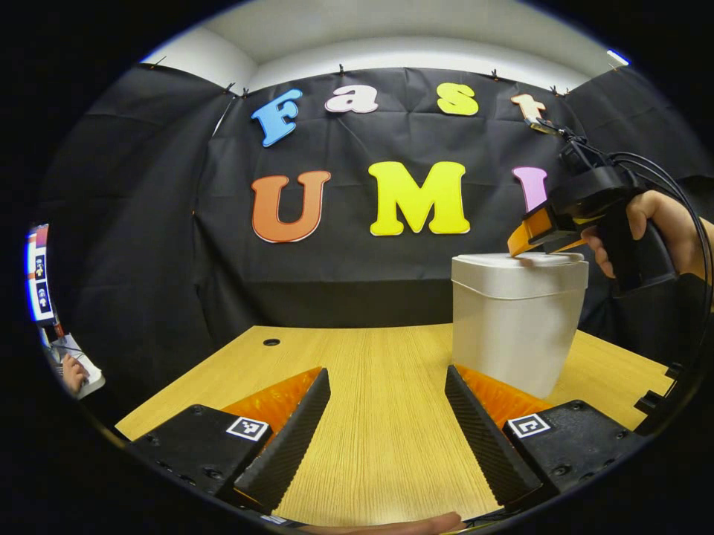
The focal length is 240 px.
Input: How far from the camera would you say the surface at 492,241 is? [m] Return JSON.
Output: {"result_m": 0.691}
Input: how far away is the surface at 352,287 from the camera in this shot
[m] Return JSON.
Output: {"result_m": 0.738}
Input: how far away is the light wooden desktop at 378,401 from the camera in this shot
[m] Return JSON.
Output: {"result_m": 0.352}
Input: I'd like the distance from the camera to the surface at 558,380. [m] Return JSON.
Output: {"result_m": 0.286}
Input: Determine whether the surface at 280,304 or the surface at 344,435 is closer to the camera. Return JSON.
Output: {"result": "surface at 344,435"}
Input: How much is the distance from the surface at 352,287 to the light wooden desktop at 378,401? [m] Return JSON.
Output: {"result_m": 0.434}
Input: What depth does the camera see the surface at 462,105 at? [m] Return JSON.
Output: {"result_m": 0.692}
